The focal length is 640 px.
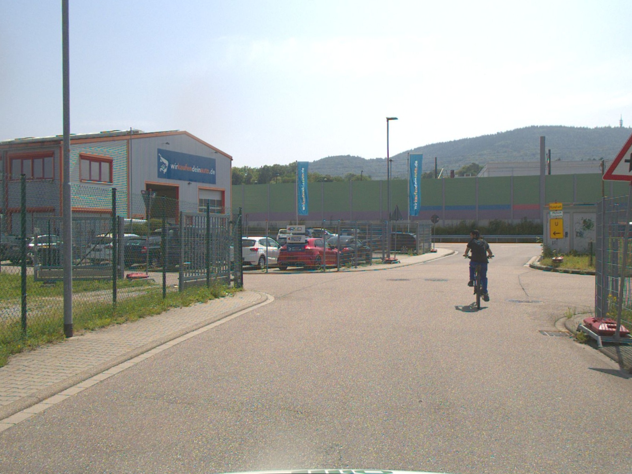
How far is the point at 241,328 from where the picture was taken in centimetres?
1011

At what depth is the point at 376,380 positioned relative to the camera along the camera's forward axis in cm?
667

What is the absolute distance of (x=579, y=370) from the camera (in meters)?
7.49

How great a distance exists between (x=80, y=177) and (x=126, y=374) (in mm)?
35651

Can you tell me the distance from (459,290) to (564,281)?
17.5ft

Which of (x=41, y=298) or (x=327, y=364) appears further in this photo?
(x=41, y=298)

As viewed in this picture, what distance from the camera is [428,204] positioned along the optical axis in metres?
74.3

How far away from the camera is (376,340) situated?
362 inches

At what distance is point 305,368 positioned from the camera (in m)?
7.25

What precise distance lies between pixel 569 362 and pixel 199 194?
151 ft

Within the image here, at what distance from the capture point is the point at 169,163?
48093 mm

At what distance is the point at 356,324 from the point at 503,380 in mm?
4115

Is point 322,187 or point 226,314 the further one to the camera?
point 322,187

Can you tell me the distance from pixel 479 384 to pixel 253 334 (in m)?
3.82

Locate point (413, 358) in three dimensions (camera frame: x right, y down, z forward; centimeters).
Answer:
(121, 144, 793)

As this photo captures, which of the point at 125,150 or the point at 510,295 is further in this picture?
the point at 125,150

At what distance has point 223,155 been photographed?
182 ft

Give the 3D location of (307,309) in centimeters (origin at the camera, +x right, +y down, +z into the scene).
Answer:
(-17, 137, 1264)

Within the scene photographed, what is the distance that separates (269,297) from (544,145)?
61038 mm

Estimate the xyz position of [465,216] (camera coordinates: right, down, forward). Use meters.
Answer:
(17.02, -2.21, 72.65)

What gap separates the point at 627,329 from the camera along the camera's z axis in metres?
9.24

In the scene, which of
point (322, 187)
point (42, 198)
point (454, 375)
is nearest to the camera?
point (454, 375)

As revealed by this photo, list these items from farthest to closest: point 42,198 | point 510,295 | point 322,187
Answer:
point 322,187
point 42,198
point 510,295
